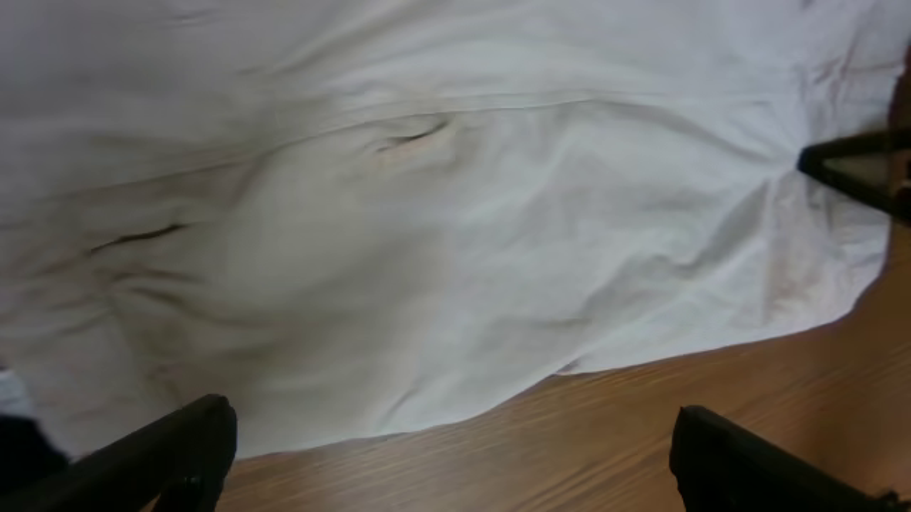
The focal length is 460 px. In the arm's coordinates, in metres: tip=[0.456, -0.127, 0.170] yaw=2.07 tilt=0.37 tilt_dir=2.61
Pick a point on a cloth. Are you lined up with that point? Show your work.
Cloth: pixel (372, 208)
Where the gripper would land: (356, 237)
Error right in the picture ~ 0.009 m
Error up in the picture ~ 0.015 m
Picture right, in the arm's axes = (cos(yaw), sin(yaw)) = (cos(2.07), sin(2.07)) = (-0.479, 0.878)
Picture up, in the arm's axes = (-sin(yaw), cos(yaw)) = (-0.878, -0.479)
Move = error right * picture right + error up * picture up = 0.009 * (-0.479, 0.878) + 0.015 * (-0.878, -0.479) = (-0.017, 0.001) m
New position = tip + move = (0.456, -0.127) + (-0.017, 0.001) = (0.439, -0.126) m
Length of the move = sqrt((-0.017)**2 + 0.001**2) = 0.017 m
Lined up (within 0.02 m)? 0.017 < 0.02, so yes
